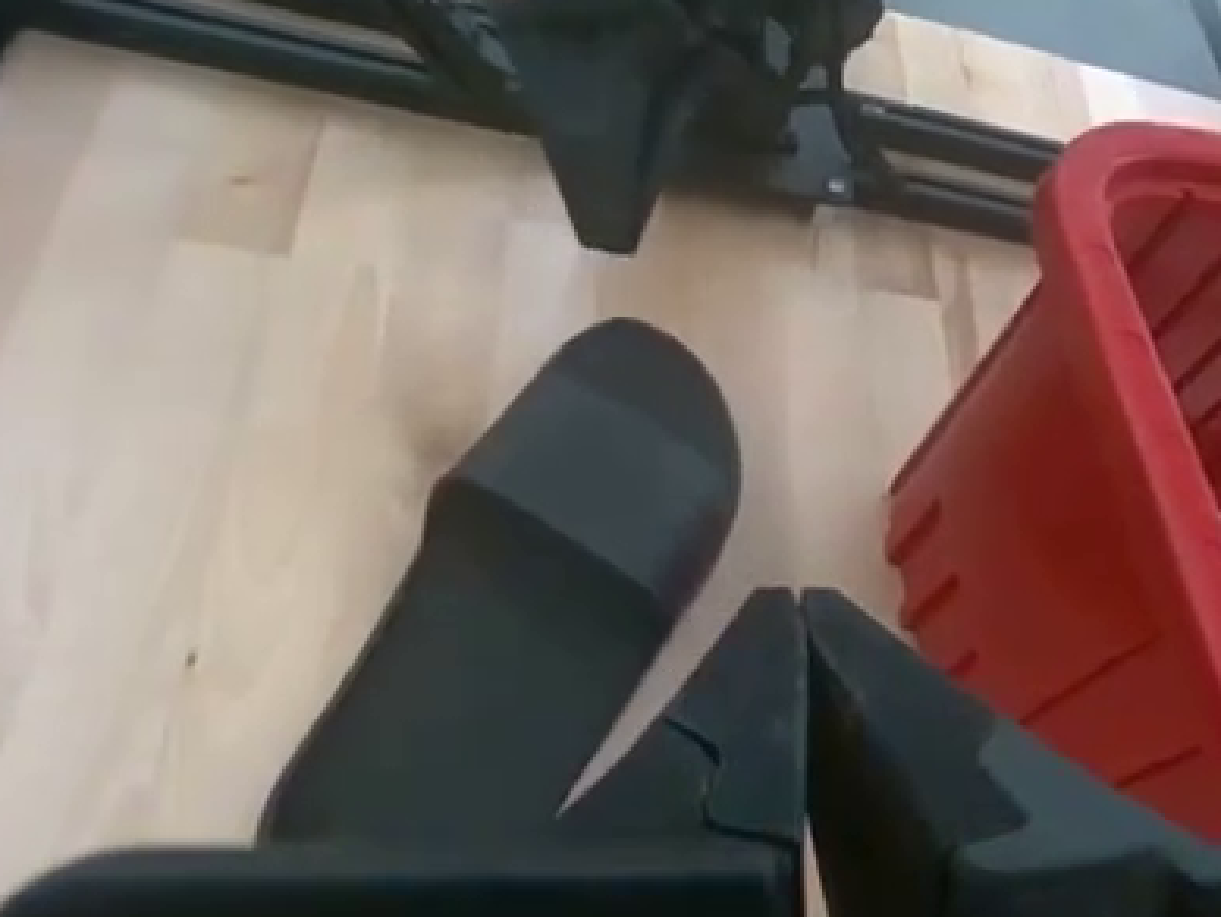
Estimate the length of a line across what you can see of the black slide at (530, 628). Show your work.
True size ≈ 9.6 cm
Endpoints: (414, 555), (632, 693)
Apparent size = √((632 − 414)² + (693 − 555)²) = 258 px
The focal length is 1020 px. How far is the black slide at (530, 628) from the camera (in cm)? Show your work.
Distance from the camera = focal length × true size ÷ apparent size = 1020 × 9.6 ÷ 258 = 38.0 cm
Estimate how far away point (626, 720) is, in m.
0.401
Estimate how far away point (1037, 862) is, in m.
0.056
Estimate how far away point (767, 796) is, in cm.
6.4
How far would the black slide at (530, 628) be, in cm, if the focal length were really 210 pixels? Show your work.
Distance from the camera = focal length × true size ÷ apparent size = 210 × 9.6 ÷ 258 = 7.8 cm
